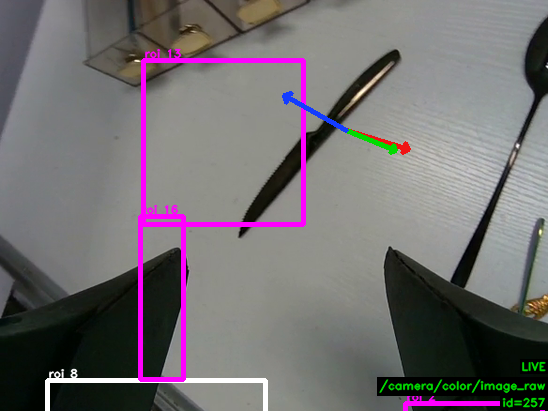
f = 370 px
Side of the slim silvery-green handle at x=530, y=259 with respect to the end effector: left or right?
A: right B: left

A

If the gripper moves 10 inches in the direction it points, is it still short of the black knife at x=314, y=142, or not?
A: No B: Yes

A

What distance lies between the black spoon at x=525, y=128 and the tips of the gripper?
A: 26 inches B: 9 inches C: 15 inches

B

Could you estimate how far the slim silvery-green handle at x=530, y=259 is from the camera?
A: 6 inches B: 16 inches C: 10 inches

C

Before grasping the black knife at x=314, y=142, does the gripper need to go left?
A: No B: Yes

A

